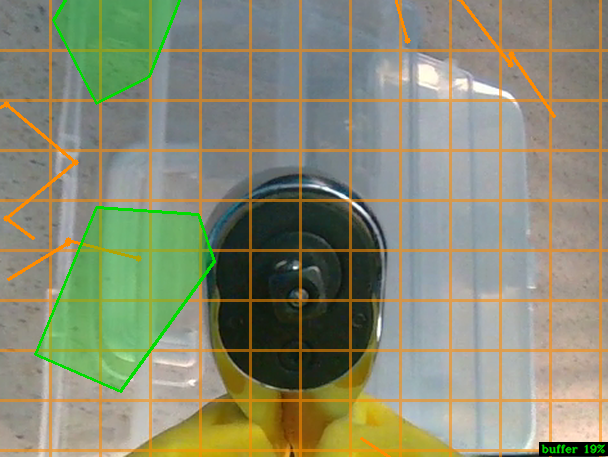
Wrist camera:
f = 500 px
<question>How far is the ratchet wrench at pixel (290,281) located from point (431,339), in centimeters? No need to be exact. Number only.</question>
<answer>36</answer>
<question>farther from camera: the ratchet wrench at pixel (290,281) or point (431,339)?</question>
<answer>point (431,339)</answer>
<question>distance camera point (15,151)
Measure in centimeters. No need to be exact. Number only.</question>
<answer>26</answer>
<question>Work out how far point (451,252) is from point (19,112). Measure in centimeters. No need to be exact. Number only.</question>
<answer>34</answer>
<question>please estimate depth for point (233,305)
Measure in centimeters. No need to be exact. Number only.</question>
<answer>7</answer>
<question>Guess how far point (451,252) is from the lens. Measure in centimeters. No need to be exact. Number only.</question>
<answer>43</answer>
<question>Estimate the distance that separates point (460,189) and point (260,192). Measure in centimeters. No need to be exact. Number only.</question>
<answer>40</answer>
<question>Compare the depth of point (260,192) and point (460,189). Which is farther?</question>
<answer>point (460,189)</answer>
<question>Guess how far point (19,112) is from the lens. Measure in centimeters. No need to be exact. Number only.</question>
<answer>26</answer>
